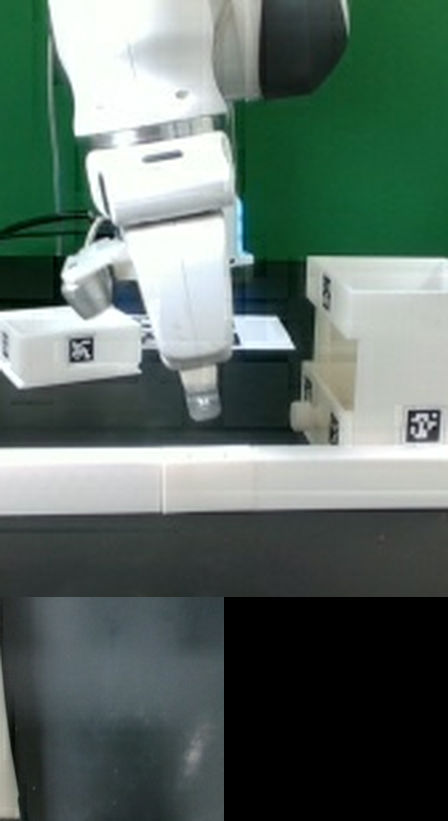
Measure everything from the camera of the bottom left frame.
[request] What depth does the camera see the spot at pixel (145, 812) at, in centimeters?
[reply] 13.4 centimeters.
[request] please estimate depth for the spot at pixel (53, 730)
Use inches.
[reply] 4.7 inches.
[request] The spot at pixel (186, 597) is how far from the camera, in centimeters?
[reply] 9.9 centimeters.
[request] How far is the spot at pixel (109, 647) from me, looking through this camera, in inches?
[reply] 4.2 inches.
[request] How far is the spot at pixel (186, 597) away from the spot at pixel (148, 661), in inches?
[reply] 0.9 inches.
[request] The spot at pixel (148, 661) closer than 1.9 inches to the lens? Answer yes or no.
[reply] No.
